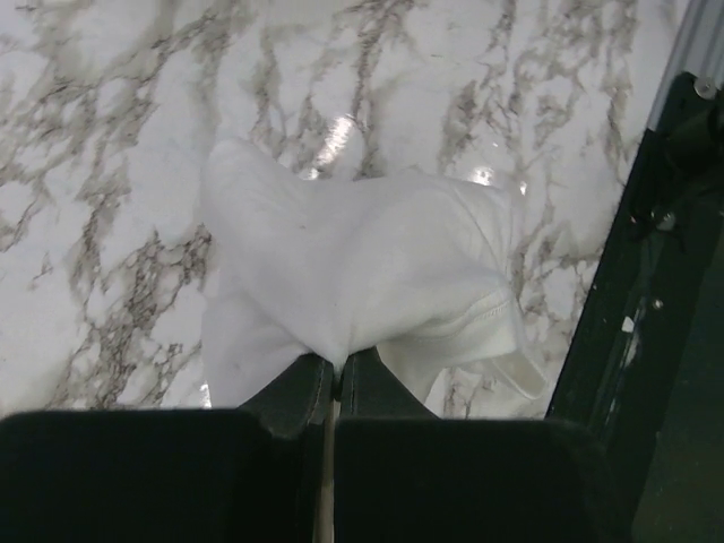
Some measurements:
> Work out how far the spot at pixel (57, 69) is from the camera's viewpoint.
approximately 404 mm
> what's the real distance the spot at pixel (78, 220) to the spot at pixel (203, 63)
approximately 189 mm
> distance from camera to the spot at pixel (203, 63)?
approximately 429 mm
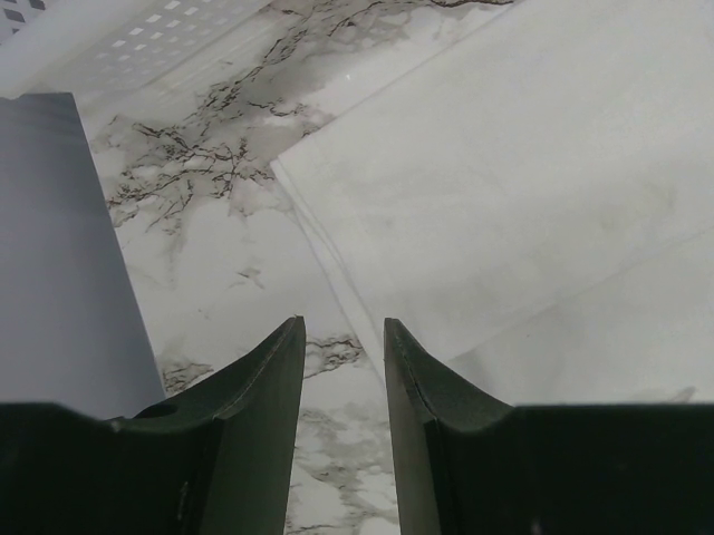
> Work out how far the spot at pixel (366, 32) is from the camera's viewpoint.
approximately 215 mm
> what's the real distance the spot at pixel (19, 77) to the spot at pixel (74, 235)
approximately 169 mm
> distance from camera to the spot at pixel (74, 235)?
approximately 294 mm
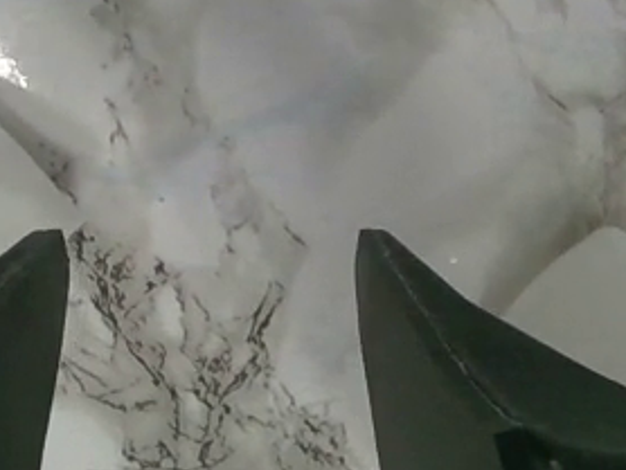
> Work out how far the spot at pixel (203, 376) is from the camera's viewpoint.
approximately 237 mm
> what's the real distance the spot at pixel (597, 360) to the spot at pixel (41, 358)
approximately 114 mm
> distance from camera to the spot at pixel (602, 169)?
approximately 217 mm
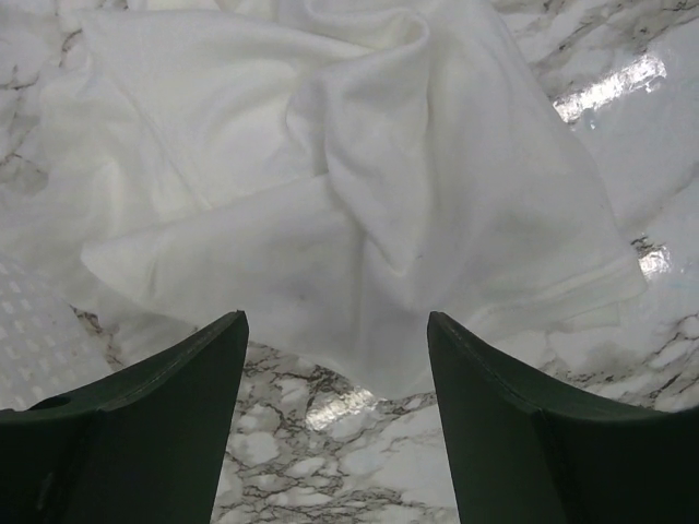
> Work out how far the spot at pixel (403, 91) is from the camera's viewpoint.
approximately 164 mm
> what's the real distance the spot at pixel (344, 169) to the spot at pixel (403, 91)
approximately 38 mm
> distance from camera to the spot at pixel (344, 169)?
approximately 169 mm
